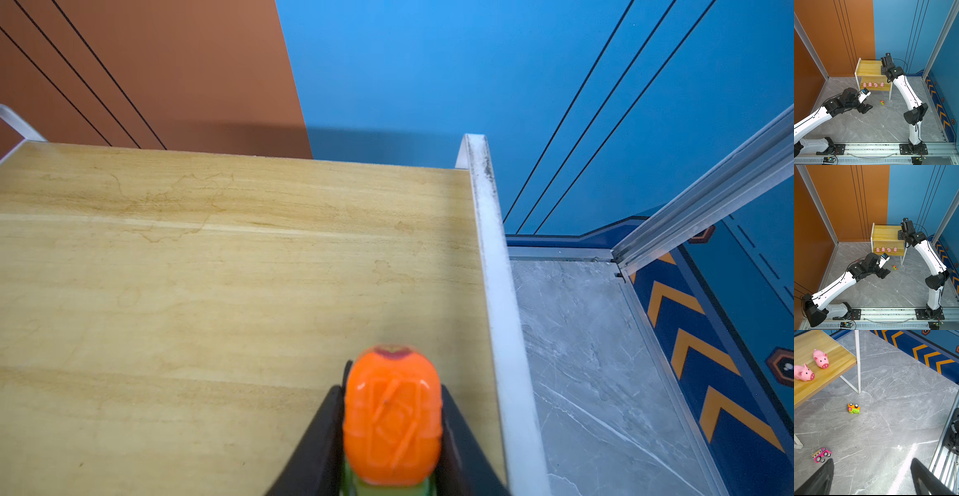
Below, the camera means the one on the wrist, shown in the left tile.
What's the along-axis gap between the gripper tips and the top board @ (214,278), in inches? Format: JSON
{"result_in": 2.1}
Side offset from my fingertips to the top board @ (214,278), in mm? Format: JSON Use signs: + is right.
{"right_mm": -83}
